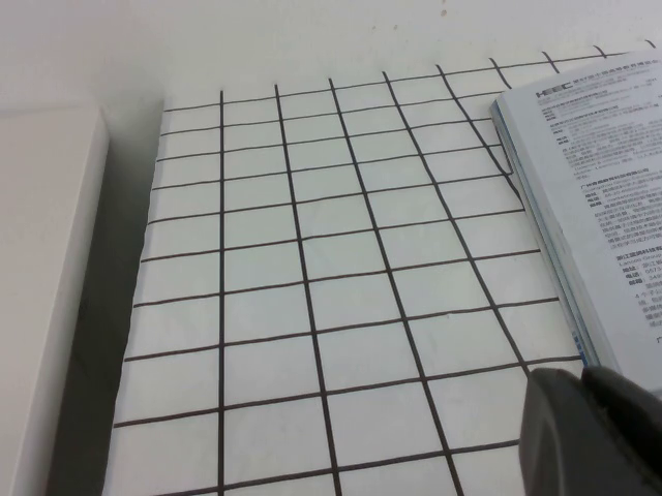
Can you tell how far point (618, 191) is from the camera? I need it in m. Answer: approximately 0.414 m
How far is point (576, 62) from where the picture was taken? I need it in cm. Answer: approximately 56.7 cm
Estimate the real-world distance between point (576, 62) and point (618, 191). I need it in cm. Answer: approximately 20.5 cm
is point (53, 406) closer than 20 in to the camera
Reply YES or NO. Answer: YES
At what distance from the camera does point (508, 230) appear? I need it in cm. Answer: approximately 39.2 cm
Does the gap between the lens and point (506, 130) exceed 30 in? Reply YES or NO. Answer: NO
